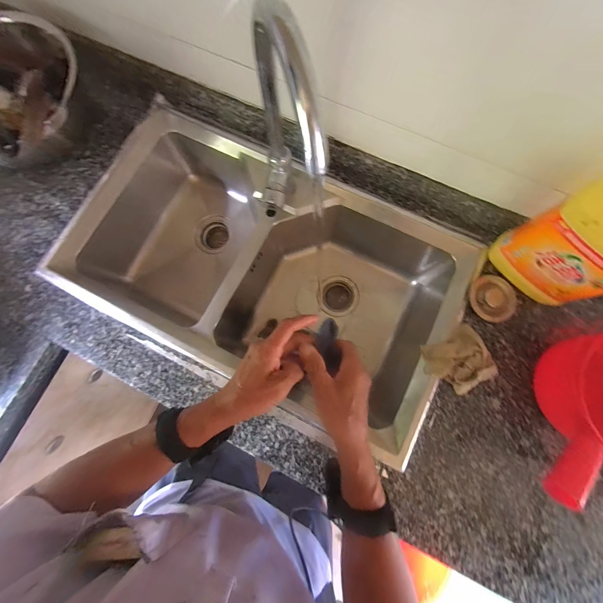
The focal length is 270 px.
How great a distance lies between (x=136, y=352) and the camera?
19.52 inches

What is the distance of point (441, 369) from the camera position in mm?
468

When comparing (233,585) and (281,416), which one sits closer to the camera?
(233,585)

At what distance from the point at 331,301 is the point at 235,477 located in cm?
46.9

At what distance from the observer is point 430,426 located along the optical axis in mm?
460

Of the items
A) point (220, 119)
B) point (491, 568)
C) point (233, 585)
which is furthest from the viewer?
point (220, 119)

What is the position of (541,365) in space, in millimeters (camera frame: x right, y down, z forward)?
(414, 111, 460)

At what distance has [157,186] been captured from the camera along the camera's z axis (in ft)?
2.13

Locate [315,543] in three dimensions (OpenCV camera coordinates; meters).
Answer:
(0.025, 0.426, 0.470)

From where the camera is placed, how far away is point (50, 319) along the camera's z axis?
50.5 cm

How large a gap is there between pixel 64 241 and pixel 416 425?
2.466 ft

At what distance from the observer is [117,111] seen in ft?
1.96

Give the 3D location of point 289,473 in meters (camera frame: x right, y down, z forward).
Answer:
(-0.020, 0.289, 0.449)

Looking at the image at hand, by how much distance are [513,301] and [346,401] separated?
387 mm

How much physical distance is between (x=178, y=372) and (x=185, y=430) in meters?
0.20

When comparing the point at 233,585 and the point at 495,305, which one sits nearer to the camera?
the point at 233,585

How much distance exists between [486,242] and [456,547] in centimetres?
52.5

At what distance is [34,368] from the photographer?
0.49 meters

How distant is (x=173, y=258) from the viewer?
733 millimetres

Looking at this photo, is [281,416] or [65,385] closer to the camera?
[281,416]

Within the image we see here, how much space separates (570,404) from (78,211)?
3.024ft

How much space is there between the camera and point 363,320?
0.69 metres

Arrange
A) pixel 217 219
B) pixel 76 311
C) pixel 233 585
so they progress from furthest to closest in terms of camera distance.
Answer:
pixel 217 219
pixel 76 311
pixel 233 585
